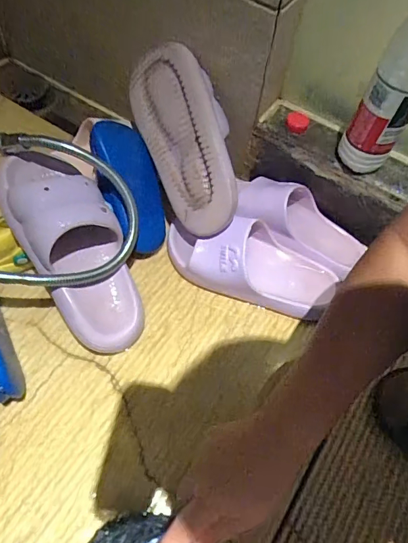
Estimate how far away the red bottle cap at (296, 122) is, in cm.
58.2
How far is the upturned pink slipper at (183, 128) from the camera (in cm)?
56.8
